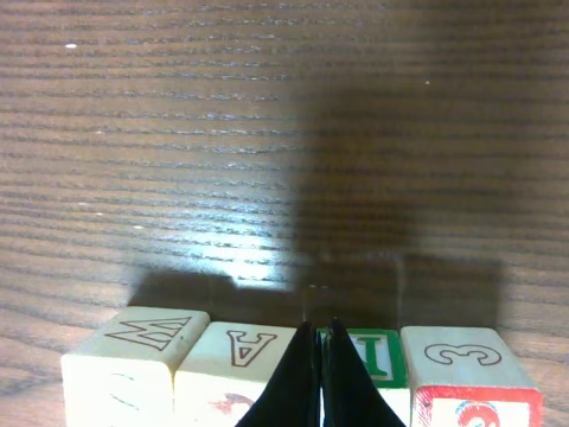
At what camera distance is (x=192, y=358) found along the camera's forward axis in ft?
0.345

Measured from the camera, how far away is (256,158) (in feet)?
0.385

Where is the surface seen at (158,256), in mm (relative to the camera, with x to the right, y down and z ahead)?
(-41, 14, 129)

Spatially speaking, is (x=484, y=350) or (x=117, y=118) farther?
(x=117, y=118)

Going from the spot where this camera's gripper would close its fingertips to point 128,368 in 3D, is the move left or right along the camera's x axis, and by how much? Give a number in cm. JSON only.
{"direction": "left", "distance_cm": 4.7}

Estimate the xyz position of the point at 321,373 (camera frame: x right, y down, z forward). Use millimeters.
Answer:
(8, 33, 80)

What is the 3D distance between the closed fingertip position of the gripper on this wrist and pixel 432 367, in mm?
31

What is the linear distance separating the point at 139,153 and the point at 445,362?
108mm

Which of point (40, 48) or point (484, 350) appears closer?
point (484, 350)

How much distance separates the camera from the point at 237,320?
128 mm

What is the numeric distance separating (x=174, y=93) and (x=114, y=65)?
21 mm

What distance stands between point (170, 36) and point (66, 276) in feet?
0.283

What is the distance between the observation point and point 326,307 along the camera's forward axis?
0.122m

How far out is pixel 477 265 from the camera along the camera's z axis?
112mm

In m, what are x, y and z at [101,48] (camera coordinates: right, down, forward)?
(-0.055, -0.050, 0.120)

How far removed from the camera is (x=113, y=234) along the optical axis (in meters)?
0.130

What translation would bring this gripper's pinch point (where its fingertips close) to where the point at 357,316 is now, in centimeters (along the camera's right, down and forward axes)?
(1.6, -0.2, 2.6)

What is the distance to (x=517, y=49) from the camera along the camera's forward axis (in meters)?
0.100

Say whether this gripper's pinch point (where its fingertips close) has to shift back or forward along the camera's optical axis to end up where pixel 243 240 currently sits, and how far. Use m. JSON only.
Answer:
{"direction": "forward", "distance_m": 0.028}

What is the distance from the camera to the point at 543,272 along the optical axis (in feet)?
0.356

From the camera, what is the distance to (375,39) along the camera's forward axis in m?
0.106

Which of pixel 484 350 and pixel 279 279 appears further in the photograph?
pixel 279 279

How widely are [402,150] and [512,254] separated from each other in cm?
4.6

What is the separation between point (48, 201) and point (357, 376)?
0.117m

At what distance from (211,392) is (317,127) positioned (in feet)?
0.252
